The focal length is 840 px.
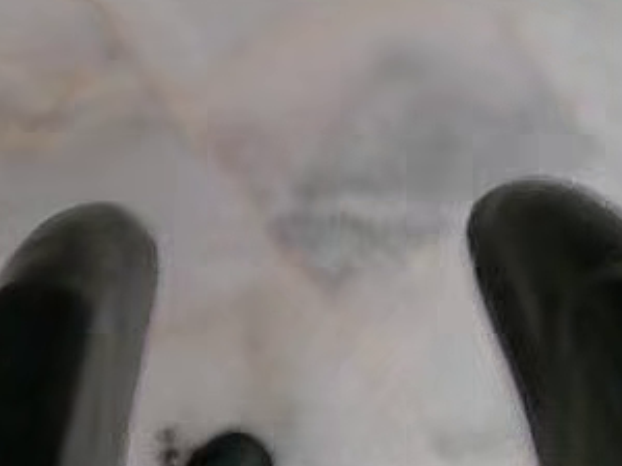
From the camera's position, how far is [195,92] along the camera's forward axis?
0.685 m

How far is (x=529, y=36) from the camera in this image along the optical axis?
2.277 feet

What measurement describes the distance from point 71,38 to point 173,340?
26.4cm

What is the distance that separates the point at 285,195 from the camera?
680 mm

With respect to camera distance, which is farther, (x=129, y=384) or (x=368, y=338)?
(x=368, y=338)

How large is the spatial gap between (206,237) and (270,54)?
0.517 ft

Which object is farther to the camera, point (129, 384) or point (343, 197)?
point (343, 197)

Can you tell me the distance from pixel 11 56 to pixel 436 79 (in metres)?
0.350

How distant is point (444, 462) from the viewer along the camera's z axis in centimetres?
66.2

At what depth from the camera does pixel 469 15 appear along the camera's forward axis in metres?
0.695

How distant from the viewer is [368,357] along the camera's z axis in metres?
0.669

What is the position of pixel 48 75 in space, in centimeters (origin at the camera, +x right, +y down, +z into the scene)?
(-21.8, -13.1, 68.2)

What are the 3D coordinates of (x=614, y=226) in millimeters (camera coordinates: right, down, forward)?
(31, -1, 92)

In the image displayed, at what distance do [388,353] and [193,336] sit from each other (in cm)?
15.3

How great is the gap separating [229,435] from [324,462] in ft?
0.250

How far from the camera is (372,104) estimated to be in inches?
27.09

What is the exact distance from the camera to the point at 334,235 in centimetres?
67.8

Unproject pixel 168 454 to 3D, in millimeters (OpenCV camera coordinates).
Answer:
(-113, 175, 661)

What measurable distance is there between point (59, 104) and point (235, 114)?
5.76 inches

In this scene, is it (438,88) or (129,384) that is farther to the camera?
(438,88)

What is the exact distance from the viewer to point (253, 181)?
0.681 metres
